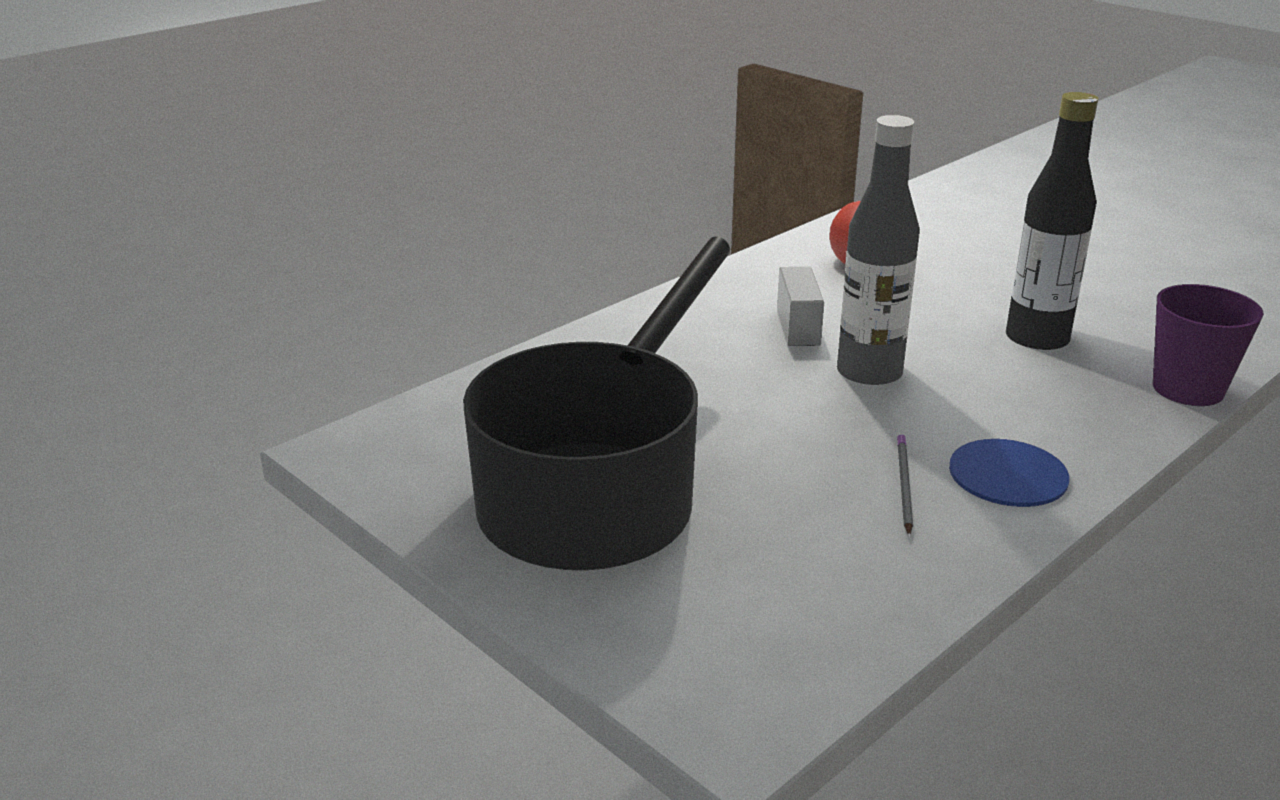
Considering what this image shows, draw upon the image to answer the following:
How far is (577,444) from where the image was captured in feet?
3.32

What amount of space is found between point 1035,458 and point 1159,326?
18.3 cm

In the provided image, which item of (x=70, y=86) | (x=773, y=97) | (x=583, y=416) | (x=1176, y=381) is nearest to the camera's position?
(x=583, y=416)

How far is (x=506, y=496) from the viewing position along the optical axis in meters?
0.86

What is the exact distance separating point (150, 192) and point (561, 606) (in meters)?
2.95

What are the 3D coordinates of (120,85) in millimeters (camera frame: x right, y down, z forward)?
(-1798, -1089, 4297)

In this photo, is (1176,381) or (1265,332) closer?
(1176,381)

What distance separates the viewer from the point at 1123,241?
1.38m

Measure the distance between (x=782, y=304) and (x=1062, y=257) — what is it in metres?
0.26

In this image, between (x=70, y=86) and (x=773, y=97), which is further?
(x=70, y=86)

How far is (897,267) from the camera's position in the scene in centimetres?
104.9

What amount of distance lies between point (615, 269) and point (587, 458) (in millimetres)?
2155

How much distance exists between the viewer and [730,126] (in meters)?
3.89

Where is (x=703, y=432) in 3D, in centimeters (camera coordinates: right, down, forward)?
(5.3, 2.7, 103.6)

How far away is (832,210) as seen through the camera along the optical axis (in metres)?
2.70

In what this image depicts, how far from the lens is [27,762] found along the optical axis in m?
1.61

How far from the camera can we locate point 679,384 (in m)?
0.94

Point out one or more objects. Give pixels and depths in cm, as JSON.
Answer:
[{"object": "pencil", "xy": [905, 484], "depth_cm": 95.7}, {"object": "pot", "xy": [588, 421], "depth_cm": 100.4}]
